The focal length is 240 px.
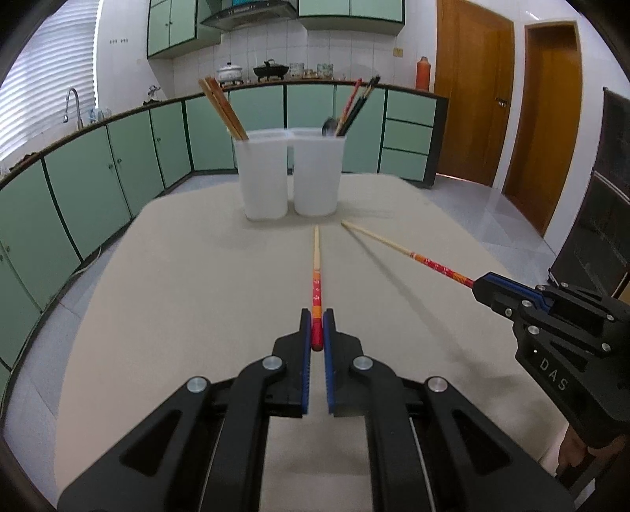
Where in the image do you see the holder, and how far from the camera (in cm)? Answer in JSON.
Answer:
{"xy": [265, 176], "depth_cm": 30.6}

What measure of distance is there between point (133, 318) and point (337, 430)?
0.746 ft

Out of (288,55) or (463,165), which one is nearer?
(288,55)

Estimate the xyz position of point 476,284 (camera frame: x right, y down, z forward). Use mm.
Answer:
(112, 18, 144)

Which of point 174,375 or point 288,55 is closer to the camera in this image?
point 174,375

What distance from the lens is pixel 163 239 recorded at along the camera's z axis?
313 mm

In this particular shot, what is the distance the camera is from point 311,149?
0.291 m

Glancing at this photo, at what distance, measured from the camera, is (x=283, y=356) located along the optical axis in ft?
0.273

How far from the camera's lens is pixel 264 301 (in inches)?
9.09

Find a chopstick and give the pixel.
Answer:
(317, 282)

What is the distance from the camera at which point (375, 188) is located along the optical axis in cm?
45.1

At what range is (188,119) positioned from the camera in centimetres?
165.2

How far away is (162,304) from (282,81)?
1793mm

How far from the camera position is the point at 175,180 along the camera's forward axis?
1744 mm

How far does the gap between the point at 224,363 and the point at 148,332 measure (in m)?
0.093

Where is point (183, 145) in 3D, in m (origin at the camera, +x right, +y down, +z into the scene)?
(-1.182, -1.001, 1.735)

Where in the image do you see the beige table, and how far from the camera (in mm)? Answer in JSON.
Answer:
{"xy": [176, 295], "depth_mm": 230}

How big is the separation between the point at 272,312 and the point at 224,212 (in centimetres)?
22.6

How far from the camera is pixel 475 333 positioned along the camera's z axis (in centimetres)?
19.5

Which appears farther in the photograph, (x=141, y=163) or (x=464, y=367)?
(x=141, y=163)
